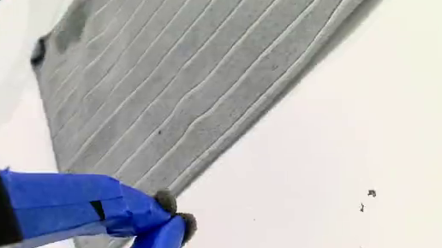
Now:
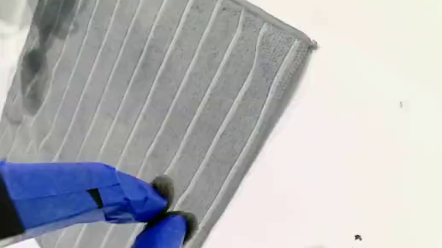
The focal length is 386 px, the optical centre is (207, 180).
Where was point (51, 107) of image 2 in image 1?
[106, 24]
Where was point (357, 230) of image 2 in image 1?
[373, 183]
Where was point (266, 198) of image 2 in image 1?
[285, 139]
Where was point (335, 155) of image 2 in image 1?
[373, 102]
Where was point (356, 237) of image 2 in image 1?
[370, 192]
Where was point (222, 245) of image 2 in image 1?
[224, 180]
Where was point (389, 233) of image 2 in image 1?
[408, 195]
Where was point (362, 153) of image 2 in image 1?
[405, 104]
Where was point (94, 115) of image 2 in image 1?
[142, 35]
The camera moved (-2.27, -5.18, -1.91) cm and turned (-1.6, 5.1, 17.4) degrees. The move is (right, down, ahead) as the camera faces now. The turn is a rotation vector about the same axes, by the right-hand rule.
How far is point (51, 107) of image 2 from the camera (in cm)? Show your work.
Same point in image 1: (106, 24)
Lens distortion: small
Without the rotation = (106, 24) rotated by (1.6, -5.1, -17.4) degrees = (21, 51)
Disparity in y = 51 − 107 = -56 px
Pixels from centre = 51 − 180 = -129 px
Depth = (focal length × move down − pixels from centre × move ahead) / disparity = (386 × (-5.18) − (-129) × (-1.91)) / (-56) = (-1999.48 − 246.39) / (-56) = -2245.87 / (-56) = 40.1 cm
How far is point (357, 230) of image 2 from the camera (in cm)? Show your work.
Same point in image 1: (373, 183)
Lens distortion: small
Without the rotation = (373, 183) rotated by (1.6, -5.1, -17.4) degrees = (326, 129)
Disparity in y = 129 − 230 = -101 px
Pixels from centre = 129 − 180 = -51 px
Depth = (focal length × move down − pixels from centre × move ahead) / disparity = (386 × (-5.18) − (-51) × (-1.91)) / (-101) = (-1999.48 − 97.41) / (-101) = -2096.89 / (-101) = 20.8 cm
